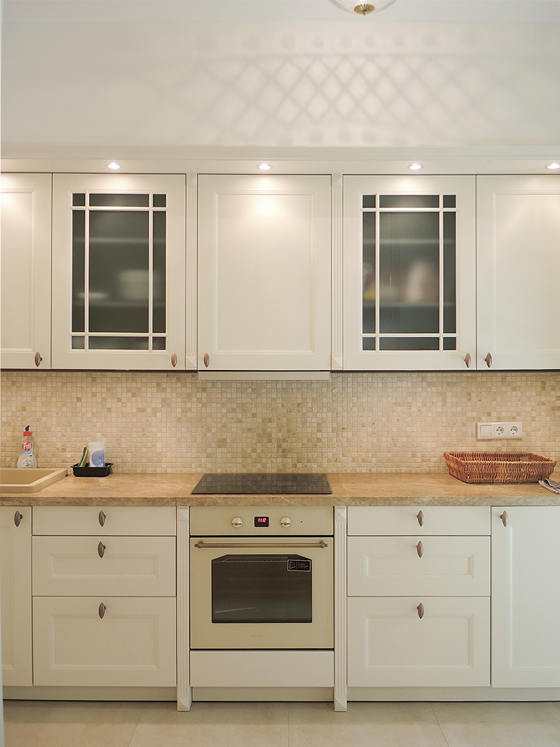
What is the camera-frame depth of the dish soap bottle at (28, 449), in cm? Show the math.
Edges: (27, 425), (27, 468)
True span across the line of sight ≈ 21.3 cm
Apparent span = 468 - 425 = 43 px
Focal length ≈ 540 px
Distance from the camera = focal length × true span / apparent span = 540 × 21.3 / 43 = 267.5 cm
